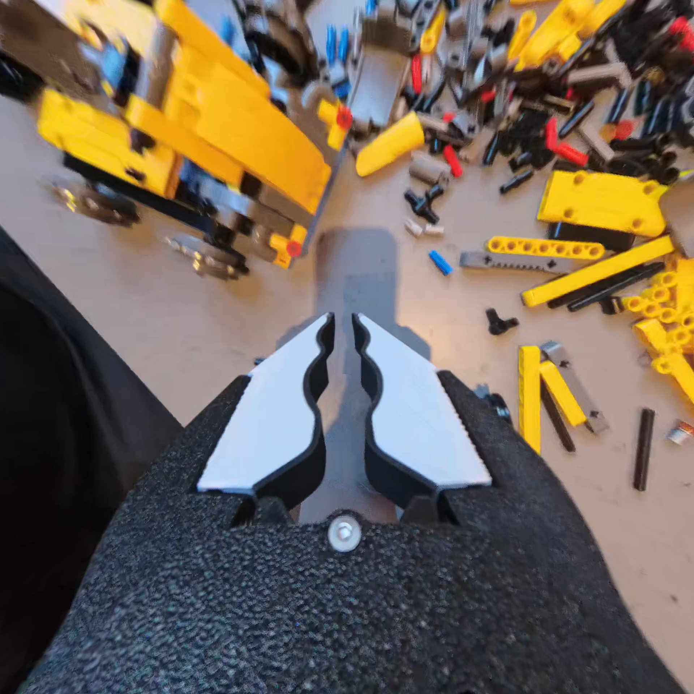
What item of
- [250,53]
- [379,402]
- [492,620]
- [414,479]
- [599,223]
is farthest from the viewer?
[599,223]

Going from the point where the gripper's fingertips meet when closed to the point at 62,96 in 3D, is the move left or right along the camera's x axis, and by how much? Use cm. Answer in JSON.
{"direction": "left", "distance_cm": 14.1}

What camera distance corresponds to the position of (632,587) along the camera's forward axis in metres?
0.174

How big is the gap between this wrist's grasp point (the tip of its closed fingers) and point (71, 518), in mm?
345

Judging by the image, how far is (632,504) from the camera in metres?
0.169

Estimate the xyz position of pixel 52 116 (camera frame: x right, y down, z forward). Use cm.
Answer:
(-14.7, -11.5, 14.6)

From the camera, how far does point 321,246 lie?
6.92 inches

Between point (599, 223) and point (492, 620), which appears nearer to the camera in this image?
point (492, 620)

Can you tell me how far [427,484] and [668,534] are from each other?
0.212 meters

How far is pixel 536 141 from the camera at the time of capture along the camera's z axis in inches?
5.80

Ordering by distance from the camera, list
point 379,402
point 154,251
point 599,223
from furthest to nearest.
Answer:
1. point 154,251
2. point 599,223
3. point 379,402

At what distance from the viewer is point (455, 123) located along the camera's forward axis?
14.6cm

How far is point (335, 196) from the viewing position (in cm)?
17.1

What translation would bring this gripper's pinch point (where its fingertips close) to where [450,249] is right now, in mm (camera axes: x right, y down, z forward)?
(59, -42, 13)

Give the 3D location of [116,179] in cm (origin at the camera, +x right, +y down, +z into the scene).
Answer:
(-12.6, -9.2, 16.0)

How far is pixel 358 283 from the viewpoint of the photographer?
6.91 inches

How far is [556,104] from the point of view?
0.474 ft

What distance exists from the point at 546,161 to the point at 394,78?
0.088 metres

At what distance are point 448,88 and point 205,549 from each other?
21.6 centimetres

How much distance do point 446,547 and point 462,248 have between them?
6.06 inches

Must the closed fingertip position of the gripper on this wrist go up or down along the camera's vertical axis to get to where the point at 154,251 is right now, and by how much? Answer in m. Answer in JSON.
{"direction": "up", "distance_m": 0.048}

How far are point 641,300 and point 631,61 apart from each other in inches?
4.48

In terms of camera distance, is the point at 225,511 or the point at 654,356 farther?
the point at 654,356

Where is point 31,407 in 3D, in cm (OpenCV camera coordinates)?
(-29.7, 5.7, 27.4)

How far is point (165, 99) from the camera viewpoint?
0.100m

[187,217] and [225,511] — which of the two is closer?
[225,511]

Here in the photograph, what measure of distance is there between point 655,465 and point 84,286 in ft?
1.226
